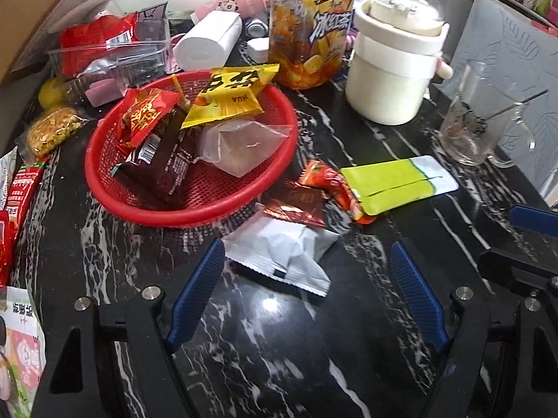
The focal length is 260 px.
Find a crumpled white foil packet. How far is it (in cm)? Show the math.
Position in the image: (282, 256)
Opposite edges: (270, 278), (291, 222)
Size in pixels = sqrt((291 - 270)^2 + (278 - 222)^2) = 60 px
Real size ≈ 3.9 cm
Distance = focal length * real size / size in pixels = 260 * 3.9 / 60 = 16.9 cm
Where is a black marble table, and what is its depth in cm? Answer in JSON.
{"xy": [263, 349], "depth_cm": 14.1}
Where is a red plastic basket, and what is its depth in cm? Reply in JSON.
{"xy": [210, 192], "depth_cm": 21.6}
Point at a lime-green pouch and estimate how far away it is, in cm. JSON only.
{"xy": [396, 186], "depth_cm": 22.9}
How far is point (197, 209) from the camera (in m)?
0.139
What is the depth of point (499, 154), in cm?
31.0
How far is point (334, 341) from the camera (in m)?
0.149
